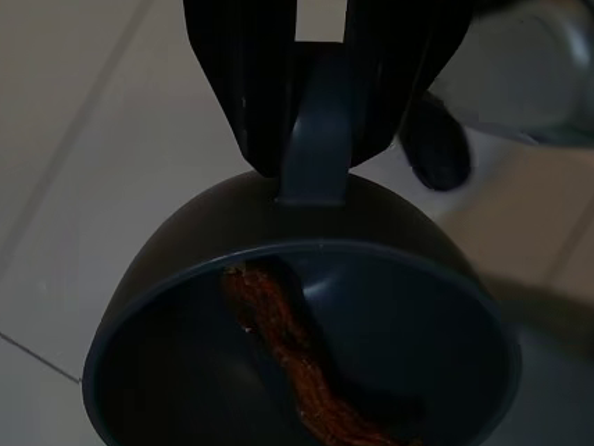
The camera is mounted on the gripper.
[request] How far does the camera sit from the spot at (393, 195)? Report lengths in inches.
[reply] About 4.3 inches from the camera.
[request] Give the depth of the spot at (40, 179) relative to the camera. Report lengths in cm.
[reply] 67.5 centimeters, roughly.
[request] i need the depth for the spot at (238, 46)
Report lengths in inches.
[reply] It's 2.7 inches away.
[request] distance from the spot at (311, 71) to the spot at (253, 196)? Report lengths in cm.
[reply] Just about 2.7 centimeters.
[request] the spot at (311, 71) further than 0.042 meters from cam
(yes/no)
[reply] yes
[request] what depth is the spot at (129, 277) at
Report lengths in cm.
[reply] 10.7 centimeters, roughly.
